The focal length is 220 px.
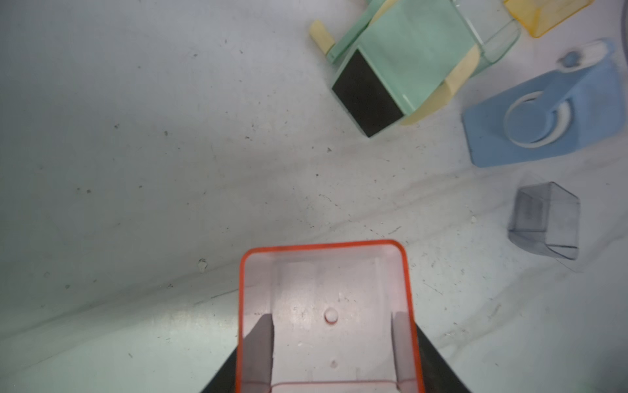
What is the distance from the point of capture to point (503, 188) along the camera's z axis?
0.741 ft

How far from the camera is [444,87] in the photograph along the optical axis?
13.2 centimetres

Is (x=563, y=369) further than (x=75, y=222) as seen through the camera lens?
Yes

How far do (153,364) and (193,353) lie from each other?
20 millimetres

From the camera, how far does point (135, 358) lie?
123 mm

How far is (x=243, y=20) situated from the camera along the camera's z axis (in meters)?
0.143

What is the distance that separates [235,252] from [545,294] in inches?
13.02

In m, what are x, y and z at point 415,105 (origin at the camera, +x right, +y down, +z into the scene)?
(0.050, -0.048, 0.122)

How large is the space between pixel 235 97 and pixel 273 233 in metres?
0.086

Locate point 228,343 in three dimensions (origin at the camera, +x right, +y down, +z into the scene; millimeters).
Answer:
(-61, 86, 139)

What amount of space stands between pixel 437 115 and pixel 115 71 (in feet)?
0.749

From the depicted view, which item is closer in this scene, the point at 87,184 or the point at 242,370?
the point at 242,370

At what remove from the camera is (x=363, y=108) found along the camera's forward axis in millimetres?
148

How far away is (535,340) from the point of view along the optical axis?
0.794 feet

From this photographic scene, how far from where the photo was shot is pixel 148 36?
0.414ft

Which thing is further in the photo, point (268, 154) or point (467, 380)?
point (268, 154)

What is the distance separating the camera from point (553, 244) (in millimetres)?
222

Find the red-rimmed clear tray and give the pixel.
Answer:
[322,290]
